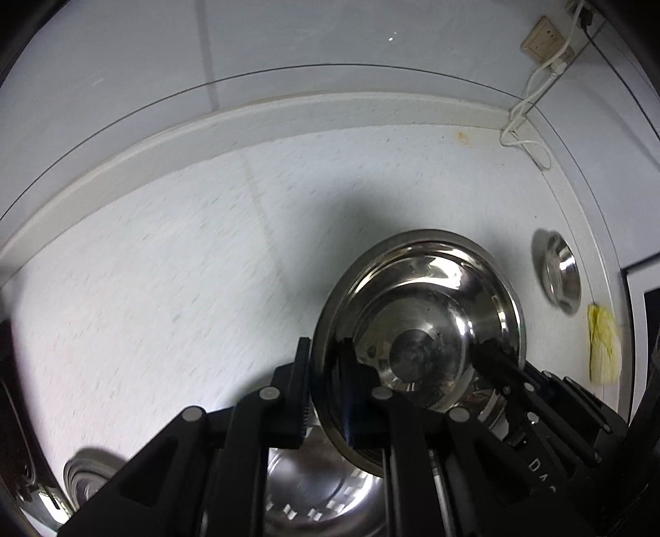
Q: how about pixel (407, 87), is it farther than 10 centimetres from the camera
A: yes
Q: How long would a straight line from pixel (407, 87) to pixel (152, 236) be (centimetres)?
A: 31.9 centimetres
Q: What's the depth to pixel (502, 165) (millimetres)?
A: 304 millimetres
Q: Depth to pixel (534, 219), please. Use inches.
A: 11.4 inches
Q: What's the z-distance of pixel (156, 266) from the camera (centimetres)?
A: 19.7 centimetres
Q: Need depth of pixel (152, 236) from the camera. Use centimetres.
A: 20.2 centimetres
